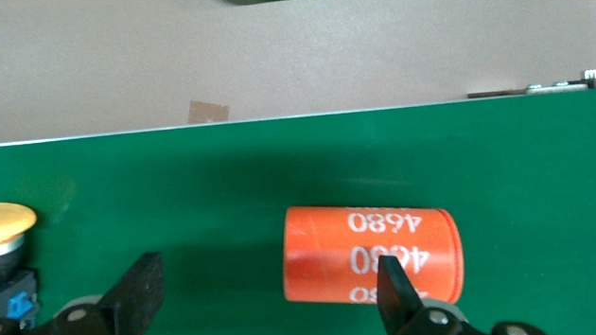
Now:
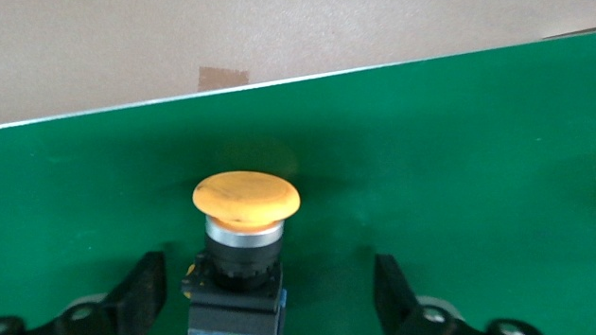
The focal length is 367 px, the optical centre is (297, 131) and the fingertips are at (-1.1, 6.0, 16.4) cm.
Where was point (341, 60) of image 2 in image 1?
[304, 101]
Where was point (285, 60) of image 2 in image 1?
[258, 99]
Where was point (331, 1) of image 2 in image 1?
[297, 55]
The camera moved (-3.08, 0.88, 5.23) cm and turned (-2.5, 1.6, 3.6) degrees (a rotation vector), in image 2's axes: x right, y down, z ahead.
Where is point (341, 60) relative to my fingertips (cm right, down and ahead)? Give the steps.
In image 1: (304, 101)
Lens distortion: small
With the camera's turn undone = (304, 101) rotated by (2.5, -1.6, -3.6) degrees = (291, 85)
Disparity in x = 291 - 341 = -50 px
Pixels from centre = 291 - 297 = -6 px
Depth = (focal length * move right - pixels from centre * move ahead) / disparity = (367 * (-3.08) - (-6) * 5.23) / (-50) = (-1130.36 - (-31.38)) / (-50) = -1098.98 / (-50) = 22.0 cm
Right of the camera = (x - centre x) * depth / focal length = (341 - 297) * 22.0 / 367 = 2.6 cm
Down from the camera = (y - centre y) * depth / focal length = (60 - 131) * 22.0 / 367 = -4.3 cm
From the fingertips = (right, down, depth) - fingertips = (2.6, -4.3, 22.0) - (-1.1, 6.0, 16.4) = (3.7, -10.3, 5.6) cm
If I closed now, would that point be between the fingertips? no
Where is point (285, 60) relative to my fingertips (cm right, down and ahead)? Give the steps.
In image 1: (258, 99)
Lens distortion: small
With the camera's turn undone = (258, 99) rotated by (2.5, -1.6, -3.6) degrees = (245, 86)
Disparity in x = 245 - 285 = -40 px
Pixels from centre = 245 - 297 = -52 px
Depth = (focal length * move right - pixels from centre * move ahead) / disparity = (367 * (-3.08) - (-52) * 5.23) / (-40) = (-1130.36 - (-271.96)) / (-40) = -858.4 / (-40) = 21.5 cm
Right of the camera = (x - centre x) * depth / focal length = (285 - 297) * 21.5 / 367 = -0.7 cm
Down from the camera = (y - centre y) * depth / focal length = (60 - 131) * 21.5 / 367 = -4.2 cm
From the fingertips = (right, down, depth) - fingertips = (-0.7, -4.2, 21.5) - (-1.1, 6.0, 16.4) = (0.4, -10.2, 5.1) cm
If I closed now, would that point be between the fingertips? no
